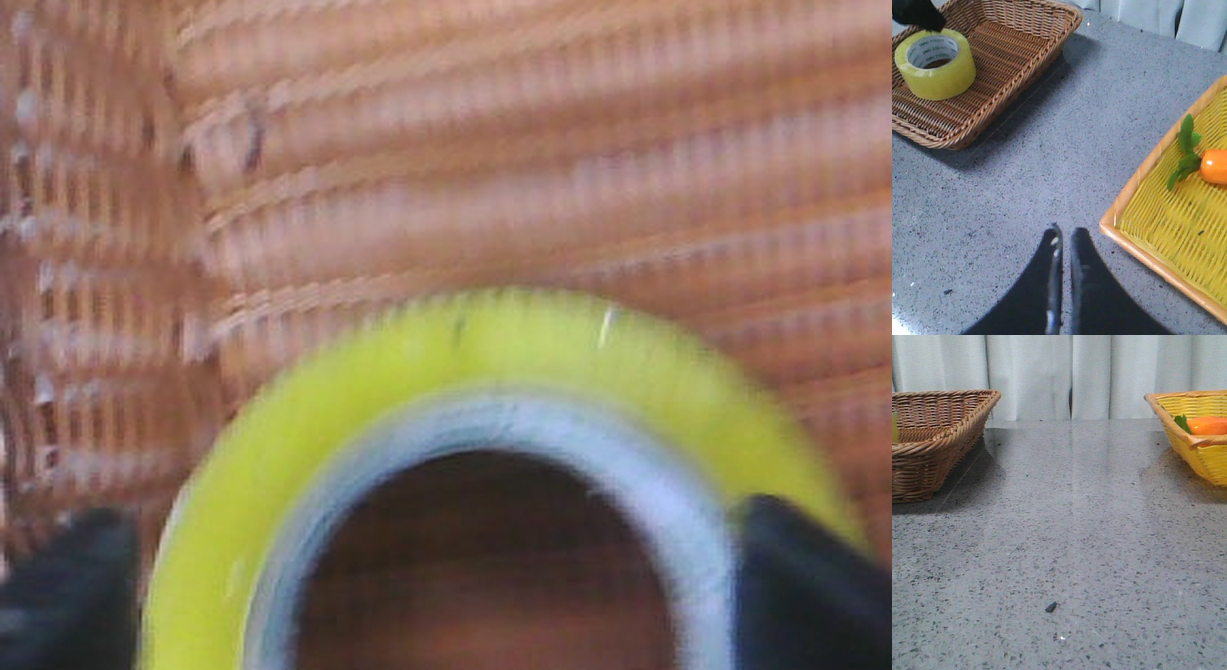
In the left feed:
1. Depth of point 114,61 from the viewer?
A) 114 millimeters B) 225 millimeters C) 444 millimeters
B
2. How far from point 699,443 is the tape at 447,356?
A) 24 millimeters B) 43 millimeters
B
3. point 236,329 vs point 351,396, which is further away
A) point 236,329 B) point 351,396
A
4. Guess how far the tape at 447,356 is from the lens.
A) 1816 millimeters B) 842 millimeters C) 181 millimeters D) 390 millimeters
C
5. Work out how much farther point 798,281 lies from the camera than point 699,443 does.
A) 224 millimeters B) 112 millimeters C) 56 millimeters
C
